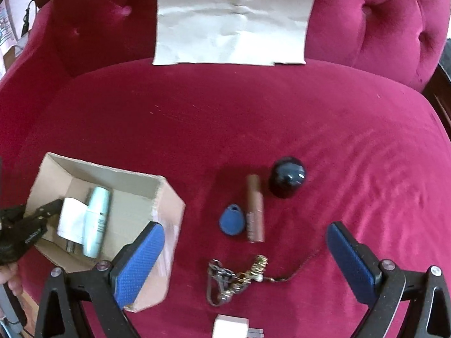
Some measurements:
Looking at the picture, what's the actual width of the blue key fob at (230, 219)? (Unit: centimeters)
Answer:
3.0
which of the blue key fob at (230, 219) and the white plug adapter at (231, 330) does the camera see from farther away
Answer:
blue key fob
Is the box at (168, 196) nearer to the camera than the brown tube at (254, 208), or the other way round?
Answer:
box
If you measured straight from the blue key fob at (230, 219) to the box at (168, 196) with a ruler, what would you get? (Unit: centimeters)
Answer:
7.3
